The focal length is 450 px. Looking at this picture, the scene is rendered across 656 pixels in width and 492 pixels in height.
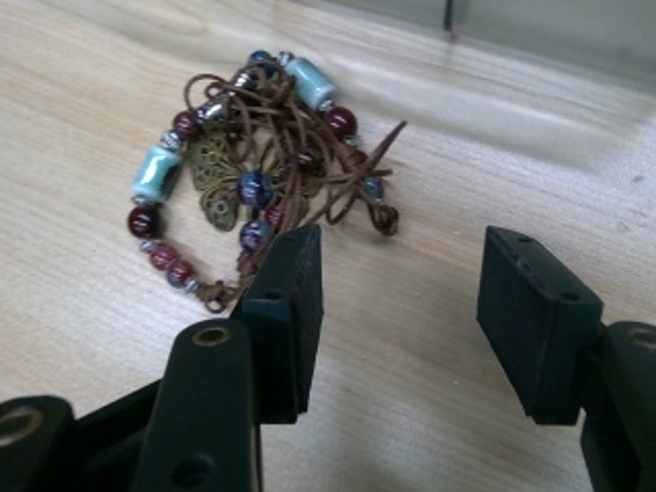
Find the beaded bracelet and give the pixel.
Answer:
(255,171)

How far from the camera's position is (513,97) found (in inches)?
4.78

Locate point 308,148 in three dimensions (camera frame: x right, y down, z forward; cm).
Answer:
(-0.5, -2.7, 12.5)

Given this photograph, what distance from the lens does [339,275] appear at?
0.126m

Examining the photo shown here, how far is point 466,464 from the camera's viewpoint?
0.114 metres

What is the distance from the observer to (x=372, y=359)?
0.399ft

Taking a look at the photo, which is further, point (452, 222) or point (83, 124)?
point (83, 124)

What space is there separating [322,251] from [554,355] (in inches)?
2.83

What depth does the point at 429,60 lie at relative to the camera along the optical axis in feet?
0.420

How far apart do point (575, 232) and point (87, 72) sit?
0.159 metres

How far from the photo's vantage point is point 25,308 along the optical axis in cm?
14.6

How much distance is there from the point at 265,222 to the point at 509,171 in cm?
6.9

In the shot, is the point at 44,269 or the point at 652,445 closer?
the point at 652,445

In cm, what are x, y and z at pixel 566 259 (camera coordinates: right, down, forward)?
(6.4, 0.4, 11.3)

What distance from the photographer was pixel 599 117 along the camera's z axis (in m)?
0.116

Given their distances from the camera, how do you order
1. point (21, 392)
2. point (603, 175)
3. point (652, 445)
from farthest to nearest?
point (21, 392)
point (603, 175)
point (652, 445)

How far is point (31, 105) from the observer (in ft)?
0.508
